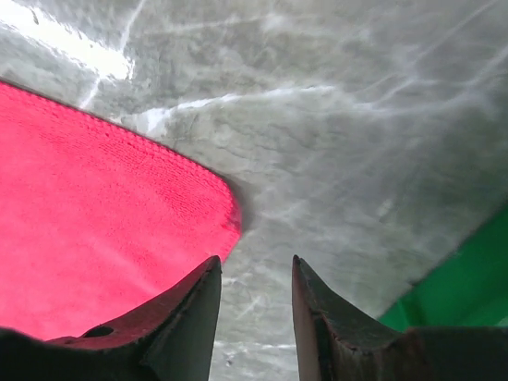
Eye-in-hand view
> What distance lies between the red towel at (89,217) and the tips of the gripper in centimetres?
approximately 10.4 centimeters
